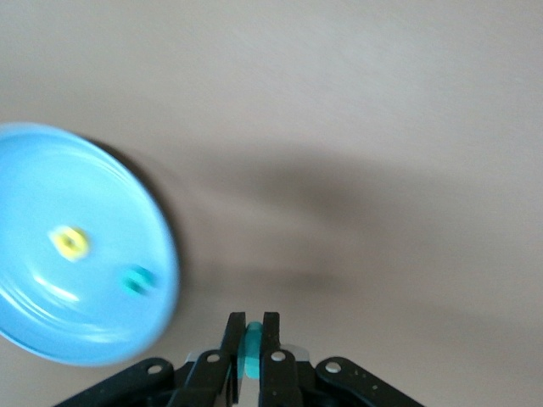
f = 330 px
direct distance the teal letter located at [139, 280]–the yellow letter located at [70, 243] - 0.065 meters
the blue plate located at [51, 170] distance to camera - 0.256 meters
depth reading for the spot at pixel [506, 153] - 0.213 meters
nearer to lens (the teal letter located at [139, 280] / the spot at pixel [43, 385]) - The teal letter located at [139, 280]
the yellow letter located at [70, 243] depth value - 0.267 meters
the spot at pixel [450, 265] depth estimate - 0.237 meters
depth at the spot at pixel [274, 73] - 0.220 meters
